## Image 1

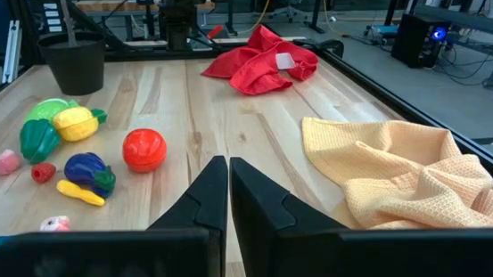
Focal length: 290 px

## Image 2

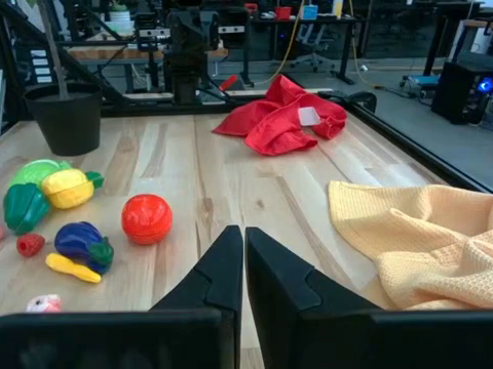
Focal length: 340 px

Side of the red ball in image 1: left.
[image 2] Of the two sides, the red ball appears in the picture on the left.
